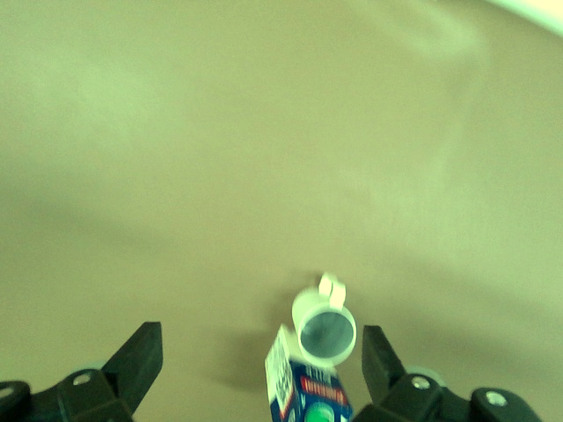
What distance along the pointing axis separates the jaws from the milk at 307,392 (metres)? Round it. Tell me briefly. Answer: Approximately 0.24 m.
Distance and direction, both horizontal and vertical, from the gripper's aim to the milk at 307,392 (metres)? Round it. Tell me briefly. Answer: 0.04 m to the right and 0.18 m down, then it's aligned.
